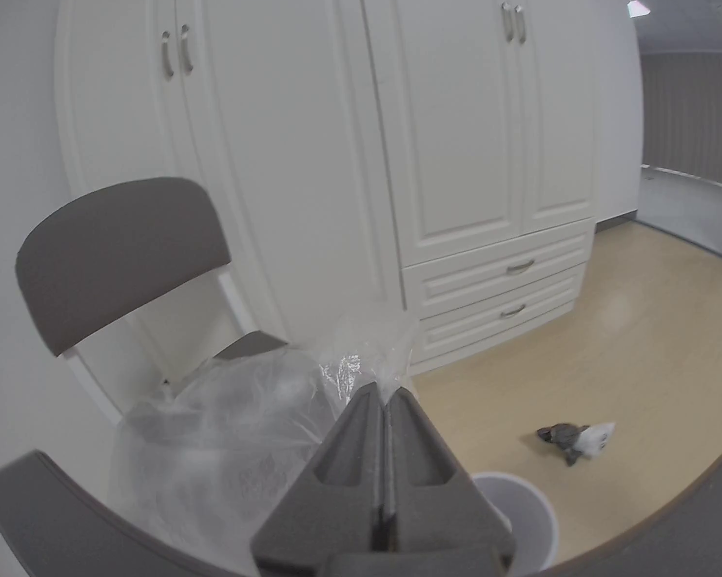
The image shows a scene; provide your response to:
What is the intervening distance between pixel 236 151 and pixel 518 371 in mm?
1049

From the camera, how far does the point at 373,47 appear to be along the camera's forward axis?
1.255ft

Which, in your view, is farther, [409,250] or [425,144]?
[409,250]

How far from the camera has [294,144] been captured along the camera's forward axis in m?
0.464

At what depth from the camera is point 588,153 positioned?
1.845 ft

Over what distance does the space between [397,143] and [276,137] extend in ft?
0.848

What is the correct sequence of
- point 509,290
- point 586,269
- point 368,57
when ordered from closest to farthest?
point 368,57 → point 509,290 → point 586,269

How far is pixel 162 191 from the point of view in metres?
0.364

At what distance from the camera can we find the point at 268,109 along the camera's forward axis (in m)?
0.420

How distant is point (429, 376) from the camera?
34.14 inches

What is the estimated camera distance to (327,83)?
412 millimetres

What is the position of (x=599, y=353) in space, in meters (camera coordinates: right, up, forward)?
(0.882, -0.275, 0.702)

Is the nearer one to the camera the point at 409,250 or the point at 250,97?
the point at 250,97

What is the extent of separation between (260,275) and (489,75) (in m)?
0.748

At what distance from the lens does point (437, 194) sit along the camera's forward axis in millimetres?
568

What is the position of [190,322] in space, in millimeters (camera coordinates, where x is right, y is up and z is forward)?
(-464, -101, 622)

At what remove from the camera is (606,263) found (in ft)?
3.705

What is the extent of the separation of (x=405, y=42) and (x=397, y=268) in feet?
1.766

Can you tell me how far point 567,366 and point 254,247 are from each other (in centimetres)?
105.8

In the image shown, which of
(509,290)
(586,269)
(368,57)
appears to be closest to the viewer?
(368,57)

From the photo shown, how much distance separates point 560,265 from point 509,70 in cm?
67.4

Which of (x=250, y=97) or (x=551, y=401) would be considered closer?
(x=250, y=97)

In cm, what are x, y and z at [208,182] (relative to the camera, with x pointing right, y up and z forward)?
(-33.1, 21.8, 47.0)
